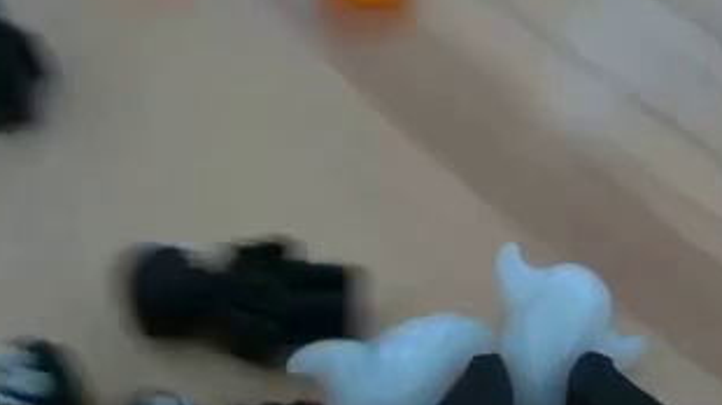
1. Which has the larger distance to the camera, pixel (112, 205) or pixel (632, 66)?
Pixel (632, 66)
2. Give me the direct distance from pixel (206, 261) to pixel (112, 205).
2.2 cm
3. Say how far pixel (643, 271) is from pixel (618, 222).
1.2 cm
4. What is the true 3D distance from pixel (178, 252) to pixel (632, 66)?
11.3 cm
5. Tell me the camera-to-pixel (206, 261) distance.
13.2 cm
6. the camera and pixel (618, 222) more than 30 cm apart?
Nope
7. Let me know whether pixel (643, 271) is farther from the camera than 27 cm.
Nope
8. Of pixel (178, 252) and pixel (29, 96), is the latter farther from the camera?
Yep
